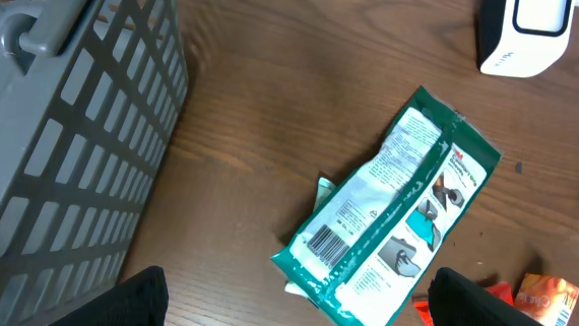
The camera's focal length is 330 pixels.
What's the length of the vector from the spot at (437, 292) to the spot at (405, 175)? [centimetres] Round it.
roughly 29 centimetres
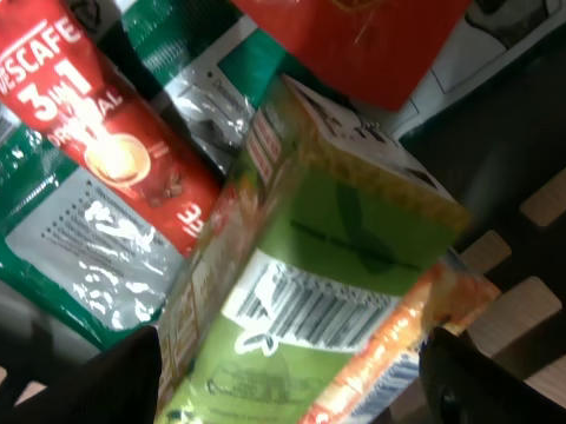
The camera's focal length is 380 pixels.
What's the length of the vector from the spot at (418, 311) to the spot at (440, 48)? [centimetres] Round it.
roughly 7 centimetres
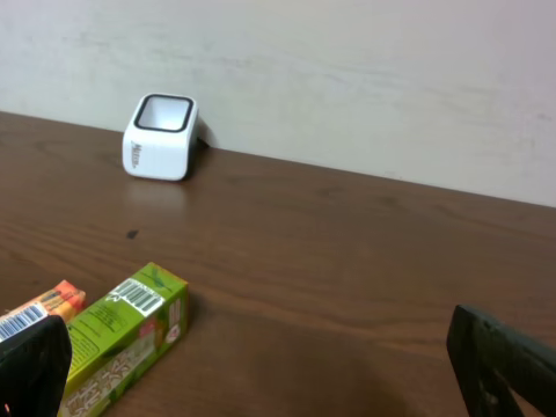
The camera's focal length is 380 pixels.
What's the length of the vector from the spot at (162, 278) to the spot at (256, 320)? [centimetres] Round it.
roughly 9 centimetres
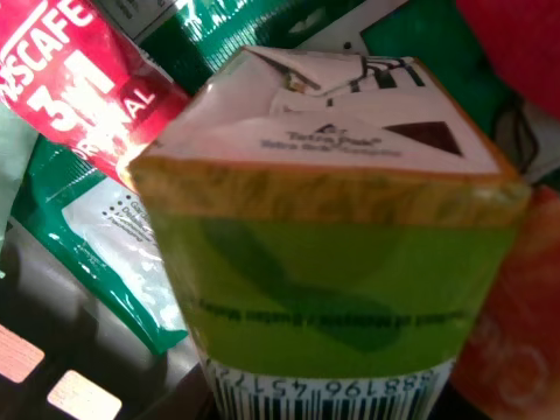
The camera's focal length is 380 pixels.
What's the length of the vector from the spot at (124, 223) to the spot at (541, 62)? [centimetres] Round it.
roughly 12 centimetres
